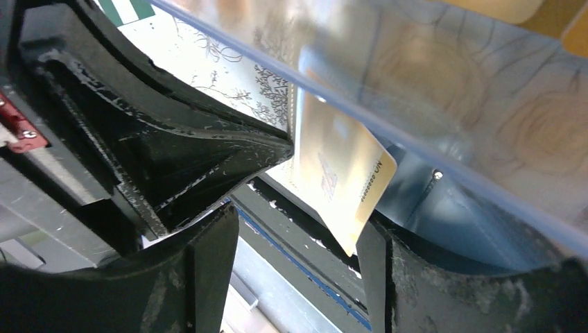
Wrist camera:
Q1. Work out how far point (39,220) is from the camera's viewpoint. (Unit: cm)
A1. around 9.2 centimetres

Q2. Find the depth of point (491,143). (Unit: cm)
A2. around 9.6 centimetres

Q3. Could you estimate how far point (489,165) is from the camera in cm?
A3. around 10.0 centimetres

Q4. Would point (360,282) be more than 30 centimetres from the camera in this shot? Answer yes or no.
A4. no

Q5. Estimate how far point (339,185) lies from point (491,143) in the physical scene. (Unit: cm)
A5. around 6.5 centimetres

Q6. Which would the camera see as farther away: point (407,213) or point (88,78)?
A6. point (407,213)

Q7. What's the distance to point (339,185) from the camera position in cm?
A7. around 14.2 centimetres

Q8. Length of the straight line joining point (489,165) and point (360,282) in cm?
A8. around 13.9 centimetres

